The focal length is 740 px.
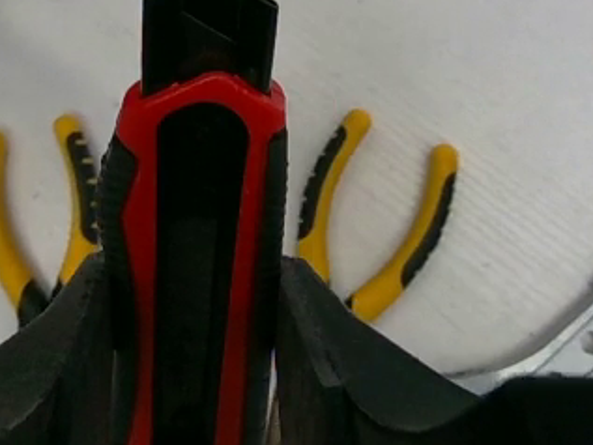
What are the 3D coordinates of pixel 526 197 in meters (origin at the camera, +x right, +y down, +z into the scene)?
(0.092, -0.011, 0.312)

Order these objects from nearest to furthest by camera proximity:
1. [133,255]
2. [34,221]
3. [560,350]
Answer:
[133,255]
[560,350]
[34,221]

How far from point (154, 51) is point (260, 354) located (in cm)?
6.1

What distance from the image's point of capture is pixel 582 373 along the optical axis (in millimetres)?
300

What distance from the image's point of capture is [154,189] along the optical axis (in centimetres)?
11.9

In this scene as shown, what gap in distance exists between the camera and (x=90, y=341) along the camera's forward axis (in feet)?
0.349

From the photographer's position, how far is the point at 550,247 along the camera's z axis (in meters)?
0.311

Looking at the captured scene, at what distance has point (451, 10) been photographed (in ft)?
1.038

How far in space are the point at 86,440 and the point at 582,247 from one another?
0.826 ft

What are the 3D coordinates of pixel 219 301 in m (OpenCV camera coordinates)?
(-0.014, 0.014, 0.131)

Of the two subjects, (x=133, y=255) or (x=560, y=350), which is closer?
(x=133, y=255)

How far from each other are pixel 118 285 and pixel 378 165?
202 mm

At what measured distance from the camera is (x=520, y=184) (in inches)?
12.29

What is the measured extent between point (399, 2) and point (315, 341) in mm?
247

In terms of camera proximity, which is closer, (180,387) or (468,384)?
(180,387)

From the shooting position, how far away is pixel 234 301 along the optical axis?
0.431ft

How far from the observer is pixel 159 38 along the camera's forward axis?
107mm

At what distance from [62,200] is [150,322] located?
212 mm

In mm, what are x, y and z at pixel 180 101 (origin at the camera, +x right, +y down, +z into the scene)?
(-18, -18, 110)

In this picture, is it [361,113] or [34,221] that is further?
[34,221]

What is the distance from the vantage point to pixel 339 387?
0.276 feet

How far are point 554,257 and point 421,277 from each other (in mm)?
53

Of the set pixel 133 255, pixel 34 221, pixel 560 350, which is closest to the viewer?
pixel 133 255
